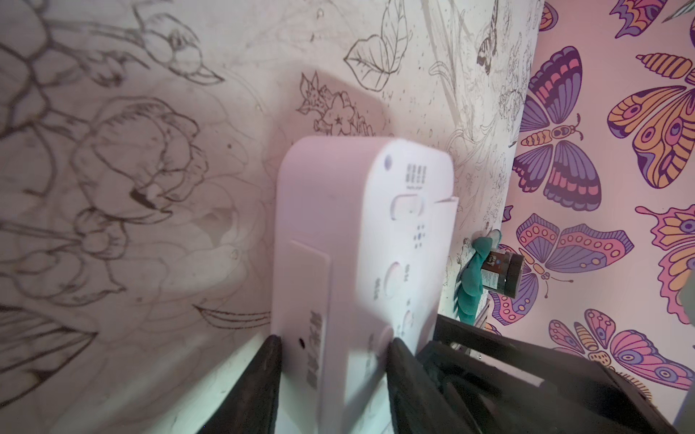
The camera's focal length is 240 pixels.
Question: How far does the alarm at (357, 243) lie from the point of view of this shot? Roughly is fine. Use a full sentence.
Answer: As far as I can tell, the alarm at (357, 243) is 7 cm from the camera.

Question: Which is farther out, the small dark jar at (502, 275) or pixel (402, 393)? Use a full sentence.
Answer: As for the small dark jar at (502, 275) and pixel (402, 393), the farther away is the small dark jar at (502, 275).

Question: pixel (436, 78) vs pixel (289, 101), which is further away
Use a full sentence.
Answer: Between pixel (436, 78) and pixel (289, 101), the greater distance from the camera belongs to pixel (436, 78).

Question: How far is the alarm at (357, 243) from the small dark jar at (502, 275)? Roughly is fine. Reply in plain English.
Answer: Straight-line distance, the alarm at (357, 243) to the small dark jar at (502, 275): 42 cm.

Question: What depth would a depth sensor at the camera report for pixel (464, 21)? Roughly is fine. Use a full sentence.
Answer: In this image, the depth of pixel (464, 21) is roughly 22 cm.

